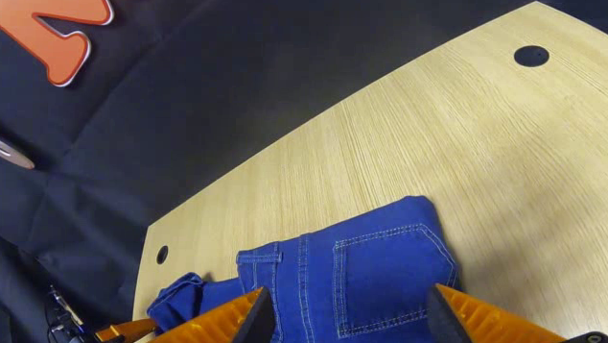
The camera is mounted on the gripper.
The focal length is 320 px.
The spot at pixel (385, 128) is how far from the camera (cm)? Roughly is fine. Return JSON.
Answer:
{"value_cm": 42}
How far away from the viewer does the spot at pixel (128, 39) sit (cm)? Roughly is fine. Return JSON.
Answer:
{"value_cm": 33}
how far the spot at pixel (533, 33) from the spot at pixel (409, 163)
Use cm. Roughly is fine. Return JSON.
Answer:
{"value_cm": 32}
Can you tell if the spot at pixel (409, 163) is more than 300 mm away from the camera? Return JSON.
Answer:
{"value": true}
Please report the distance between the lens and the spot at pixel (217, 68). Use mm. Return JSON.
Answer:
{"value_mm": 415}
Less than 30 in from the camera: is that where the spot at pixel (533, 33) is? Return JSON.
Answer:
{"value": true}
